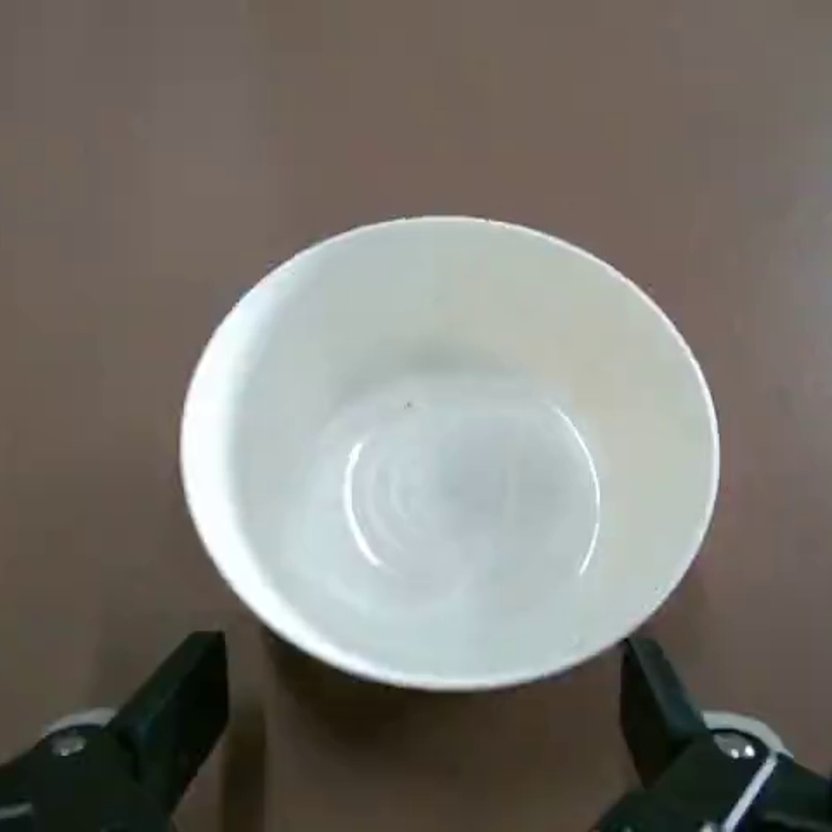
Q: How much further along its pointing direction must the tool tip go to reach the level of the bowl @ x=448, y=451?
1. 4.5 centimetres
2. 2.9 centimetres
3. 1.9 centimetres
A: 1
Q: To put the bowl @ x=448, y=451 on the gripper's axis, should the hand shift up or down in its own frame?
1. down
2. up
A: 2
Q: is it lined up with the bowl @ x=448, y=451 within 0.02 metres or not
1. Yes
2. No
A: 2
